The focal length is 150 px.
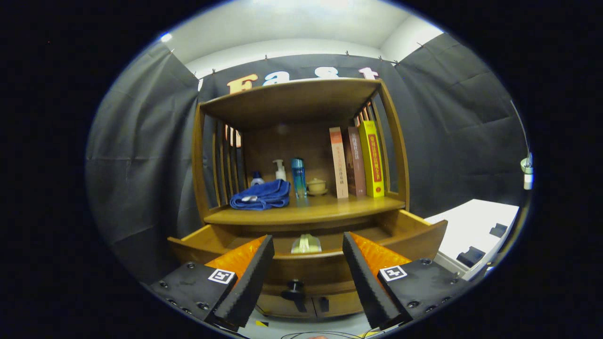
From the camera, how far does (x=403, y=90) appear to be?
3.808ft

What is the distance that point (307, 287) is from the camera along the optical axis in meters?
0.20

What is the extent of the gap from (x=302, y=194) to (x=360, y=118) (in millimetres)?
498

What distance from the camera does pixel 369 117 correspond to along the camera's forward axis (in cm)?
55.1

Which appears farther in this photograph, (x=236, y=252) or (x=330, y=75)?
(x=330, y=75)

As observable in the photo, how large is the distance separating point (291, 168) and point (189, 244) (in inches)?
24.09

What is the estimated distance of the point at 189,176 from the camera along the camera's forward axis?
99.7 centimetres

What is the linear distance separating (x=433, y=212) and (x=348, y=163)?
1.19 metres

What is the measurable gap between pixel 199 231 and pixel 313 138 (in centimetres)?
68.8

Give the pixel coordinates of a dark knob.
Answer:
(295, 285)

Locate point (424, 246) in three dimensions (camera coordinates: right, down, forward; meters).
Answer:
(0.225, 0.154, 0.196)

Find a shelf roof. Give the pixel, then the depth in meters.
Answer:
(292, 96), 0.484 meters

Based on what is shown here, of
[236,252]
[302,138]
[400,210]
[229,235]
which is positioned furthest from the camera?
[302,138]

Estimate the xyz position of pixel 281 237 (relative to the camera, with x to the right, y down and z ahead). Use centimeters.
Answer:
(-9.0, 26.4, 53.3)

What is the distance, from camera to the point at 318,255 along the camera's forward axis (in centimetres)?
19.4

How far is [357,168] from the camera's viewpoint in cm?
57.5

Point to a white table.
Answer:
[476, 230]

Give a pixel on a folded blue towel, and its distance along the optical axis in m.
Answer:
(261,195), 0.520 m

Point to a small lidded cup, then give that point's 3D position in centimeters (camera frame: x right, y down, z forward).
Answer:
(316, 186), at (4.7, 5.6, 68.9)

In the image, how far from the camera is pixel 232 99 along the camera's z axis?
1.409 ft

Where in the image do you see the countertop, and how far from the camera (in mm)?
(329,207), 460 mm

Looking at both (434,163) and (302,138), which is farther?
(434,163)

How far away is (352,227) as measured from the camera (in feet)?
1.80
